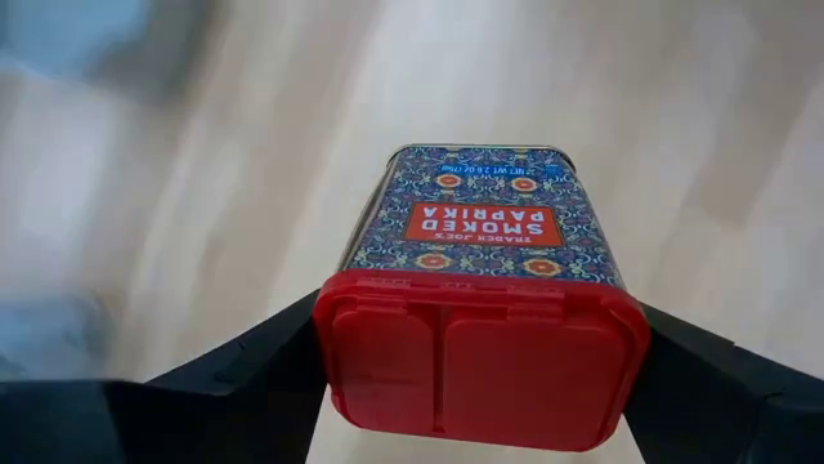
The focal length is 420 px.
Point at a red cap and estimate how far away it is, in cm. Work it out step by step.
Location: (491, 360)
Opposite edges: (322, 344), (636, 371)
Size in the image = √((636 - 322)² + (371 - 344)²) = 315 px
Actual size ≈ 6.4 cm
Depth = focal length × actual size / size in the image = 420 × 6.4 / 315 = 8.5 cm
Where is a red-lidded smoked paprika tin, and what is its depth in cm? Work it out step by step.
Location: (482, 322)
Opposite edges: (334, 276), (638, 307)
Size in the image = √((638 - 334)² + (307 - 276)²) = 306 px
Actual size ≈ 5.9 cm
Depth = focal length × actual size / size in the image = 420 × 5.9 / 306 = 8.1 cm
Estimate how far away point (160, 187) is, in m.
0.284
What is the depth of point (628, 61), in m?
0.275
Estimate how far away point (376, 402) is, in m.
0.096
